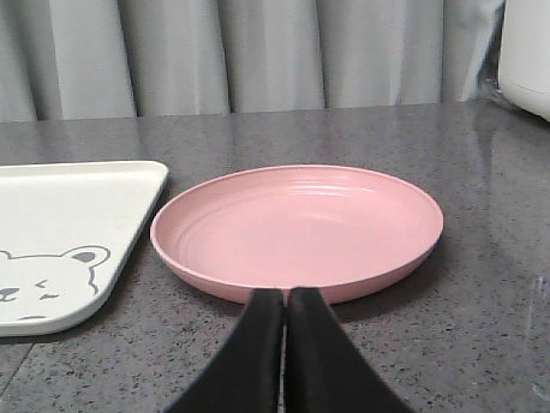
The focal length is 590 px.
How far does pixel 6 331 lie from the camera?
13.39 inches

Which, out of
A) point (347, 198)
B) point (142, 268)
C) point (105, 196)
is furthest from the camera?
point (105, 196)

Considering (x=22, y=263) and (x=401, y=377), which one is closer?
(x=401, y=377)

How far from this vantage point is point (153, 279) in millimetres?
397

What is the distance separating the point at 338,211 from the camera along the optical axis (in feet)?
1.512

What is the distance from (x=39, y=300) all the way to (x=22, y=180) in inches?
9.17

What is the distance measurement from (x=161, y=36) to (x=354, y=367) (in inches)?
29.76

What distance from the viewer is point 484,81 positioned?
0.776 metres

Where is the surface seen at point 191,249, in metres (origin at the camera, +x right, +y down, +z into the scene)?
(-0.057, 0.030, 0.415)

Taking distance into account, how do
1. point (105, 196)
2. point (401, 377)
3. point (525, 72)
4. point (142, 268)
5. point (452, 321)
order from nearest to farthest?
point (401, 377), point (452, 321), point (142, 268), point (105, 196), point (525, 72)

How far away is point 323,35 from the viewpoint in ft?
2.555

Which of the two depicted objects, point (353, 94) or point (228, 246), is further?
point (353, 94)

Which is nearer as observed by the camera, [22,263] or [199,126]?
[22,263]

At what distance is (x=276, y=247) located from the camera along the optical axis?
416mm

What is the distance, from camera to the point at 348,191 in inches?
18.86

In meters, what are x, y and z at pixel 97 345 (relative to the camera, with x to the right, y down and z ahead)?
(-0.097, 0.076, 0.336)

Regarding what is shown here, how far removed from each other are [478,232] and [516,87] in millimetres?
311

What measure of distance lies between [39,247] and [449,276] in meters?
0.289

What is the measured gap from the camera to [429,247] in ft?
1.172

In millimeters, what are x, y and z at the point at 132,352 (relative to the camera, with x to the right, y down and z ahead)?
(-77, 79, 329)

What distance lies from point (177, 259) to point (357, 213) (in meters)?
0.144

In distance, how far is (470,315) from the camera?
0.343 metres

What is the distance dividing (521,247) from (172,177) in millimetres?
320
